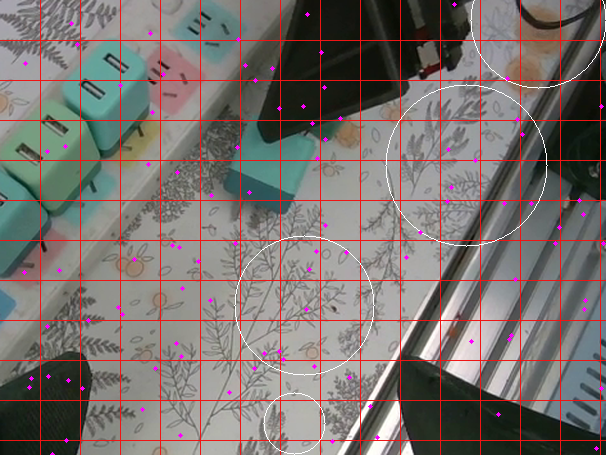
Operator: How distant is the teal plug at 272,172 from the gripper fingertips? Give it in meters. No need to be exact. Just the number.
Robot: 0.17
